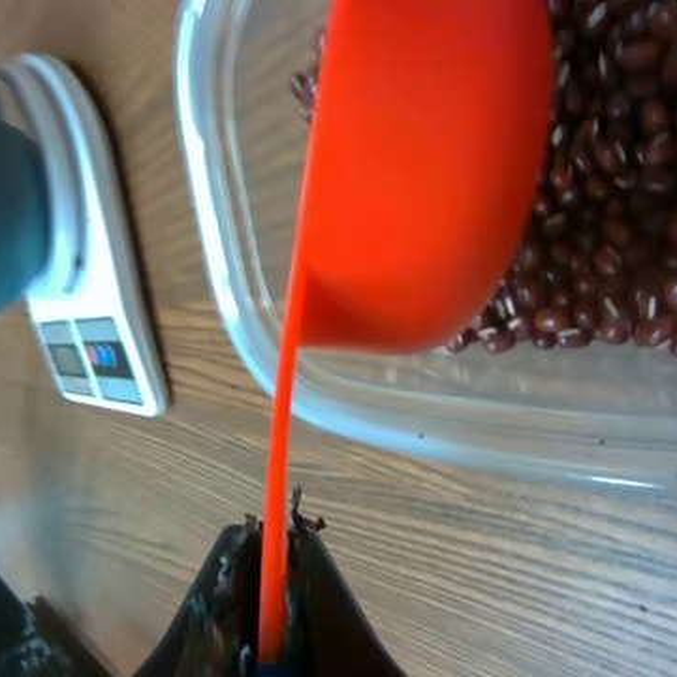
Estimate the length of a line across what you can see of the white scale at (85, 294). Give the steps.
Physical size: about 21.2 cm
Edge pixels: (29, 55), (111, 409)
Size in the image = sqrt((111 - 29)^2 + (409 - 55)^2) = 363 px
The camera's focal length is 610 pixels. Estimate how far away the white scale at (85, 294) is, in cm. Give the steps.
Distance from the camera = focal length * physical size / size in the image = 610 * 21.2 / 363 = 35.6 cm
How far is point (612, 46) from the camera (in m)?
0.12
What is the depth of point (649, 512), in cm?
16.0
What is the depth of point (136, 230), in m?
0.34
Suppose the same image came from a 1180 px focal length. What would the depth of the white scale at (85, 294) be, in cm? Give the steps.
Distance from the camera = focal length * physical size / size in the image = 1180 * 21.2 / 363 = 68.9 cm
